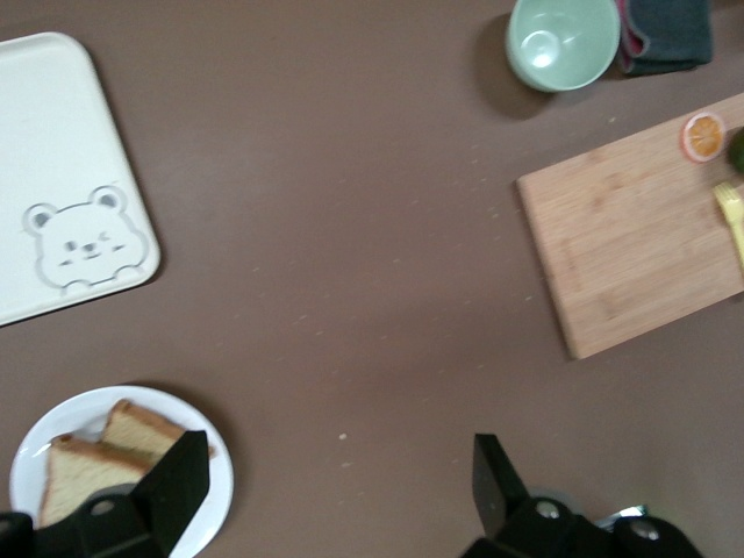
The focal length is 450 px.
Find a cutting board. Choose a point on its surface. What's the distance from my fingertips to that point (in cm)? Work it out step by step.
Where the fingertips would meet: at (345, 444), depth ≈ 16.4 cm
Cutting board: at (634, 241), depth ≈ 55.1 cm
Forward = object depth − fingertip depth = 55.1 − 16.4 = 38.7 cm
Right of the fingertips ≈ 33.0 cm
Down from the fingertips ≈ -10.9 cm
Total distance = √(forward² + right² + down²) = √(38.7² + 33.0² + (-10.9)²) = 52.0 cm
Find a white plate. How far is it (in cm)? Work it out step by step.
Position in the image: (78, 243)
Edge pixels: (79, 43), (79, 301)
Size in the image = 301 − 43 = 258 px
True size ≈ 27.1 cm
Distance from the camera = focal length × true size ÷ size in the image = 450 × 27.1 ÷ 258 = 47.3 cm
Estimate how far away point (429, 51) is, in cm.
51.3
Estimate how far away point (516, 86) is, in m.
0.528
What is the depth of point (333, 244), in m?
0.524
